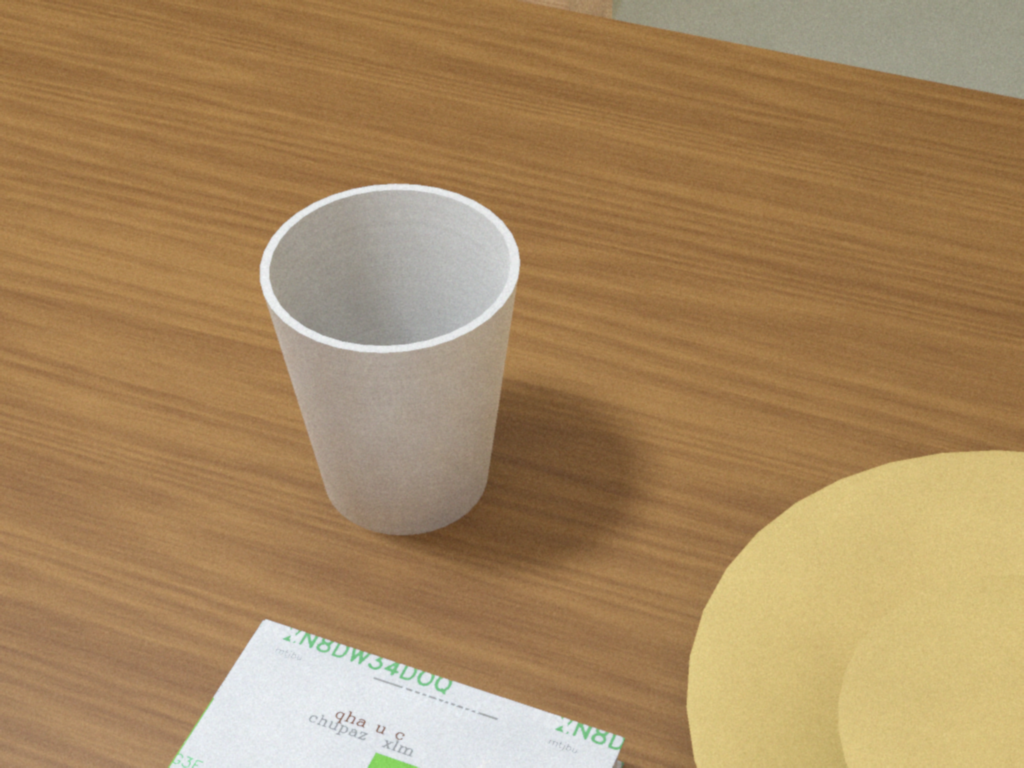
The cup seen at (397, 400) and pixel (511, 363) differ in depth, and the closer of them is the cup seen at (397, 400).
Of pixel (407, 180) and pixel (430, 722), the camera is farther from pixel (407, 180).
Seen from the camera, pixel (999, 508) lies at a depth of 67.7 cm.
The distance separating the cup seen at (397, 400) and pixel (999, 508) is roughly 22.3 cm.
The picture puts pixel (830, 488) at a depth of 68.0 cm.
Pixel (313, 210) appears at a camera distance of 65.9 cm.
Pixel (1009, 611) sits 65.2 cm from the camera.
